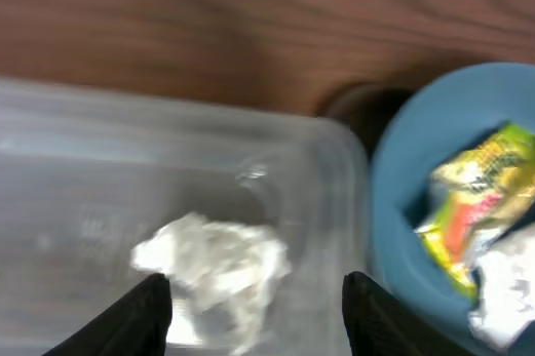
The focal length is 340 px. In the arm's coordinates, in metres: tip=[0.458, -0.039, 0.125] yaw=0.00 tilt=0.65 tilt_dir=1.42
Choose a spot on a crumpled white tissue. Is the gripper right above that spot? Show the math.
Crumpled white tissue: at (216, 263)
Where the gripper would land: (232, 265)
Error right in the picture: about -0.009 m
Error up in the picture: about 0.001 m
Picture right, in the arm's axes = (cos(yaw), sin(yaw)) = (cos(0.00), sin(0.00)) = (1.000, 0.000)
Picture up, in the arm's axes = (-sin(yaw), cos(yaw)) = (0.000, 1.000)
Move = error right * picture right + error up * picture up = -0.009 * (1.000, 0.000) + 0.001 * (0.000, 1.000) = (-0.009, 0.001) m
Target = tip + move = (0.458, -0.039) + (-0.009, 0.001) = (0.449, -0.038) m
Length of the move = sqrt((-0.009)^2 + 0.001^2) = 0.009 m
Lined up (within 0.02 m)? 0.009 < 0.02, so yes
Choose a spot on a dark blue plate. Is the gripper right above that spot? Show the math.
Dark blue plate: at (400, 201)
Where the gripper would land: (232, 265)
Error right in the picture: about 0.121 m
Error up in the picture: about 0.041 m
Picture right, in the arm's axes = (cos(yaw), sin(yaw)) = (cos(0.00), sin(0.00)) = (1.000, 0.000)
Picture up, in the arm's axes = (-sin(yaw), cos(yaw)) = (0.000, 1.000)
Move = error right * picture right + error up * picture up = 0.121 * (1.000, 0.000) + 0.041 * (0.000, 1.000) = (0.121, 0.041) m
Target = tip + move = (0.458, -0.039) + (0.121, 0.041) = (0.579, 0.002) m
Length of the move = sqrt(0.121^2 + 0.041^2) = 0.128 m
Lined up (within 0.02 m)? 0.128 >= 0.02, so no
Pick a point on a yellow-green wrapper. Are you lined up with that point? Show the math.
Yellow-green wrapper: at (483, 196)
Where the gripper would land: (232, 265)
Error right in the picture: about 0.173 m
Error up in the picture: about 0.044 m
Picture right, in the arm's axes = (cos(yaw), sin(yaw)) = (cos(0.00), sin(0.00)) = (1.000, 0.000)
Picture up, in the arm's axes = (-sin(yaw), cos(yaw)) = (0.000, 1.000)
Move = error right * picture right + error up * picture up = 0.173 * (1.000, 0.000) + 0.044 * (0.000, 1.000) = (0.173, 0.044) m
Target = tip + move = (0.458, -0.039) + (0.173, 0.044) = (0.631, 0.005) m
Length of the move = sqrt(0.173^2 + 0.044^2) = 0.179 m
Lined up (within 0.02 m)? 0.179 >= 0.02, so no
